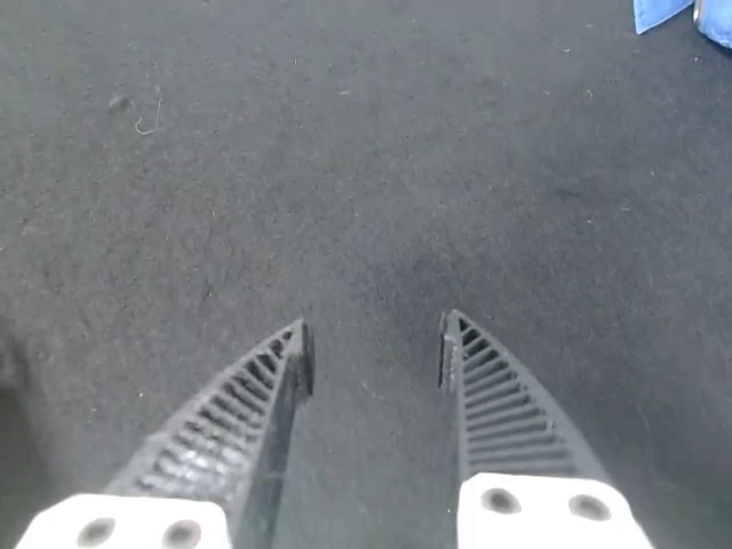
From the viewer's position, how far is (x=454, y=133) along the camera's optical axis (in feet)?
0.72

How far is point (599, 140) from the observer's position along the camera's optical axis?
208 millimetres

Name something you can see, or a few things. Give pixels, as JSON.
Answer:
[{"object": "blue scrap", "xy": [669, 15]}]

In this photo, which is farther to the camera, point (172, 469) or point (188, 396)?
point (188, 396)

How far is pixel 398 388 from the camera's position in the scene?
7.24 inches

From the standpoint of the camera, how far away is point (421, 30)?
241 mm

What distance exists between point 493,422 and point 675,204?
0.14 m

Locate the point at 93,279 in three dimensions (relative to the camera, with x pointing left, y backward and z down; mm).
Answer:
(108, -212, 5)

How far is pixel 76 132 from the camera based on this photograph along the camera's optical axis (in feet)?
0.79

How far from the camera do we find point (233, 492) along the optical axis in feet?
0.25

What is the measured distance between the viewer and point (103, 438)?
0.19 metres

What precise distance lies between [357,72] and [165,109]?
0.294 feet

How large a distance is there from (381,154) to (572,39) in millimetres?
100

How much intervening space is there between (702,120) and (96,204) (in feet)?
0.82

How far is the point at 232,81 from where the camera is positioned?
241 millimetres

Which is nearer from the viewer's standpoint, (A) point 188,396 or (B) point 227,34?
(A) point 188,396

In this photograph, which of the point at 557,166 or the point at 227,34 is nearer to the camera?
the point at 557,166

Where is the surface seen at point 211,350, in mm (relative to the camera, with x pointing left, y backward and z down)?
(56, -195, 31)
